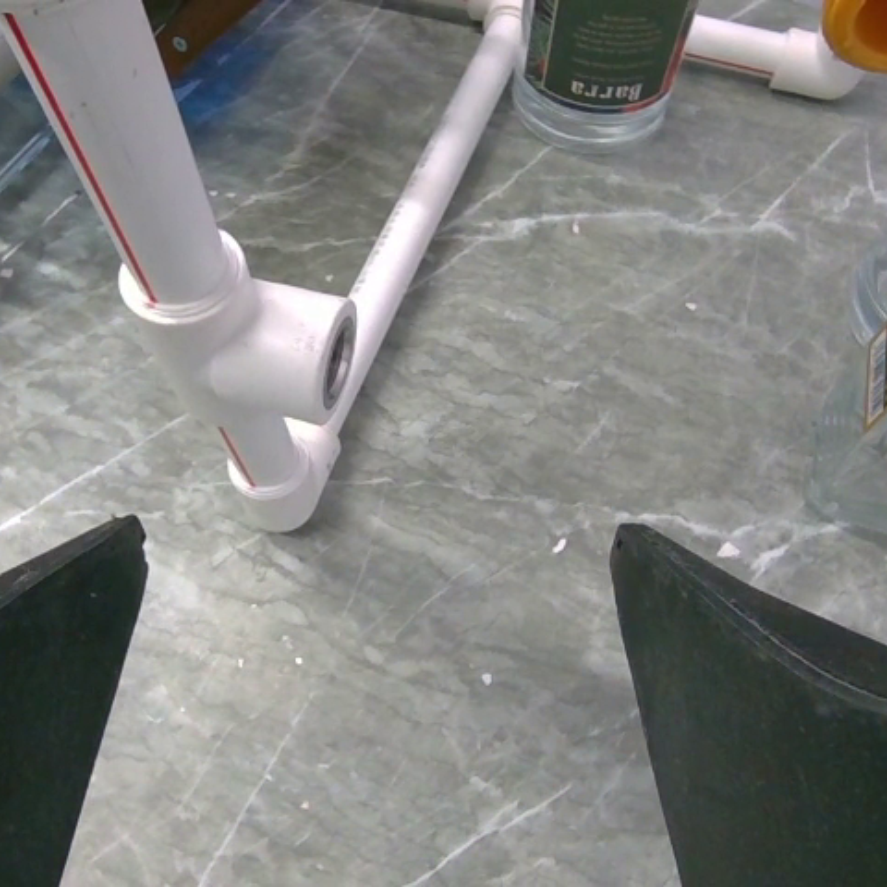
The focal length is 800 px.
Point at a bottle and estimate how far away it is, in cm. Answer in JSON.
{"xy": [605, 45], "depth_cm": 40.6}
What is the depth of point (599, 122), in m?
0.449
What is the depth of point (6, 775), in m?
0.100
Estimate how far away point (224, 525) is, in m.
0.367
